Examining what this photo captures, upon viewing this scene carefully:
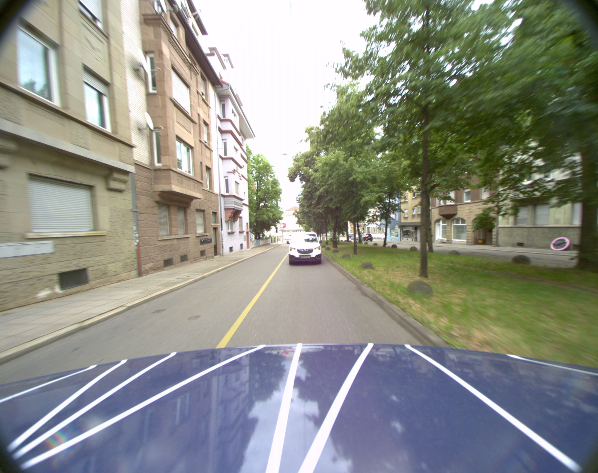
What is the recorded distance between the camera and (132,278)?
8295 millimetres

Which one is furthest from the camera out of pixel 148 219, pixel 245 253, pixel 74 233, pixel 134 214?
pixel 245 253

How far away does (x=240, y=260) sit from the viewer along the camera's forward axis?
601 inches

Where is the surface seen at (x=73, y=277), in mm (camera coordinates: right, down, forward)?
(-6891, 1158, 6372)

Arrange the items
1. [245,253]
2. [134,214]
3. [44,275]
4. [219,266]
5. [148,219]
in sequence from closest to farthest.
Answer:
[44,275] → [134,214] → [148,219] → [219,266] → [245,253]

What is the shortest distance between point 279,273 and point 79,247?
22.1 ft

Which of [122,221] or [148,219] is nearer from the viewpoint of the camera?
[122,221]

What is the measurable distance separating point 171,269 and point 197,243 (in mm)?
3046

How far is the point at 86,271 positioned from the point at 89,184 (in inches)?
109

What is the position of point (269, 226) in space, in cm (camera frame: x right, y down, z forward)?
(-585, -241, 4020)

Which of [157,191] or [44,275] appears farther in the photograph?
[157,191]

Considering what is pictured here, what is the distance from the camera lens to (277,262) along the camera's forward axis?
1347 centimetres

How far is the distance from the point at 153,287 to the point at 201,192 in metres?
6.70

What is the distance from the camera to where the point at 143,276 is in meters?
8.88

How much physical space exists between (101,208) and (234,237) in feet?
46.7

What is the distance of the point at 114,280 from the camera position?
7510mm

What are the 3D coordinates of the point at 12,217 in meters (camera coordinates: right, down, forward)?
(-6.71, -0.50, 4.89)

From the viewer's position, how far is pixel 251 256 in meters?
18.2

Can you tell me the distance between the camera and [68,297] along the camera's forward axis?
237 inches

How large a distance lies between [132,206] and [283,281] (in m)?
6.75

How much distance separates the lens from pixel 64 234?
6.15m

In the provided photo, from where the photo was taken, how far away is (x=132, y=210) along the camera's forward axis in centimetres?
839

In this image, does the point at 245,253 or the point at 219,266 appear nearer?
the point at 219,266
